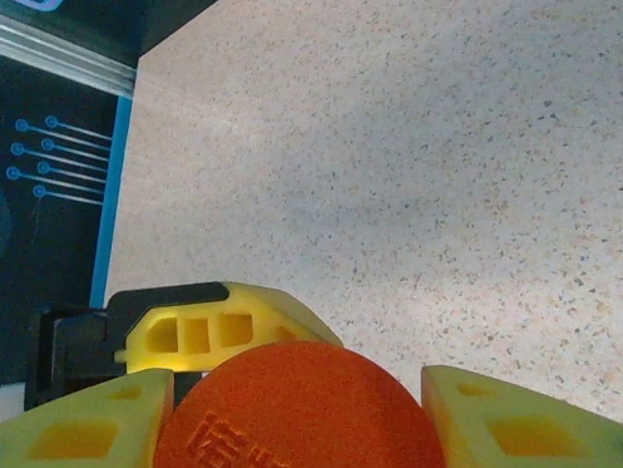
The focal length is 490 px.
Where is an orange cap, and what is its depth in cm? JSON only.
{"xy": [296, 424], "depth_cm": 7.8}
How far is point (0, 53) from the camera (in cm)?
70.5
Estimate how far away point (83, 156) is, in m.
0.779
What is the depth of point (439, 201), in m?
0.330
